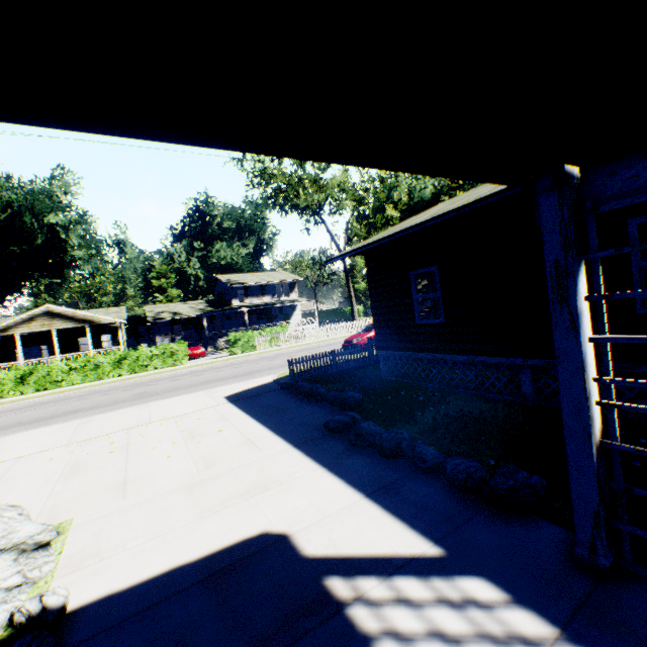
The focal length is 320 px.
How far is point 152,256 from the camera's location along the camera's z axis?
59.6 metres

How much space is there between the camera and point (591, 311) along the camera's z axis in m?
6.04

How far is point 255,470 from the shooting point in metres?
5.99

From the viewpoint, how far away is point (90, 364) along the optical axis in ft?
73.2

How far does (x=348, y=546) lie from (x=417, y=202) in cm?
7974

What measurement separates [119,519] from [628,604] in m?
6.18

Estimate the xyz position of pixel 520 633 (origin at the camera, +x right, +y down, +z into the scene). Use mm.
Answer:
(1562, 2462, 2570)

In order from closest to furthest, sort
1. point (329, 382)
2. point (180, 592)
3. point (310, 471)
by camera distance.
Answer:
1. point (180, 592)
2. point (310, 471)
3. point (329, 382)

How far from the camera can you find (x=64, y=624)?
3.25 m

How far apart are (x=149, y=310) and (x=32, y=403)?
26.5 meters

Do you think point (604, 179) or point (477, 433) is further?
point (477, 433)

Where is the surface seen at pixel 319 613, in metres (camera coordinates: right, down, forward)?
(-0.03, 2.67, 2.98)

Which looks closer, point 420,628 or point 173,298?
point 420,628

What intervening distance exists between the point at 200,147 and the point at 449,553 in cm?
430

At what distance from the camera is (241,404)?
10.9 meters

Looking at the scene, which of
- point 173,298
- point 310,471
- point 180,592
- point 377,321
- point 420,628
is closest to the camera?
point 420,628

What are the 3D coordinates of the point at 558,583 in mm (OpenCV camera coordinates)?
(2137, 2367, 2941)

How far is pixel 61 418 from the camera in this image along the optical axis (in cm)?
1267

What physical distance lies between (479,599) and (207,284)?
65842mm

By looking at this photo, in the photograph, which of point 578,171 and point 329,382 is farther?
point 329,382

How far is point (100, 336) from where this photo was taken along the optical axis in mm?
35156

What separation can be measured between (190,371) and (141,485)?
16.5 m

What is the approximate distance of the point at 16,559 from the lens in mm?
3840
